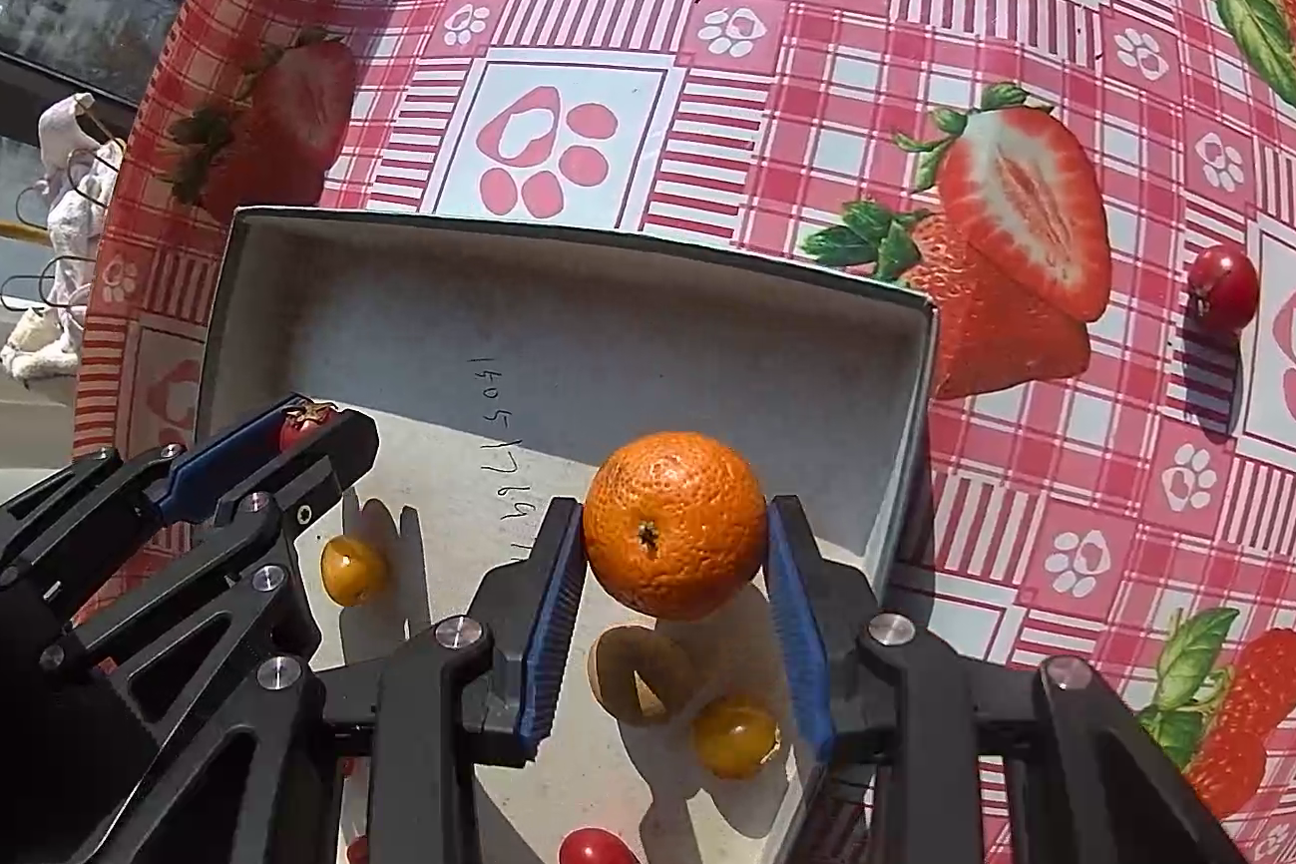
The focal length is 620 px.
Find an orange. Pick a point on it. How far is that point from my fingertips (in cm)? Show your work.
Where the fingertips would meet: at (677, 531), depth ~ 12.9 cm
Orange: at (672, 525), depth ~ 10.6 cm
Forward = object depth - fingertip depth = 10.6 - 12.9 = -2.3 cm
Right of the fingertips ~ -0.1 cm
Down from the fingertips ~ -0.8 cm
Total distance = sqrt(forward**2 + right**2 + down**2) = sqrt((-2.3)**2 + (-0.1)**2 + (-0.8)**2) = 2.4 cm
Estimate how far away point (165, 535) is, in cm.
18.7
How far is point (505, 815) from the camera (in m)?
0.16
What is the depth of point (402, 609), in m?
0.17
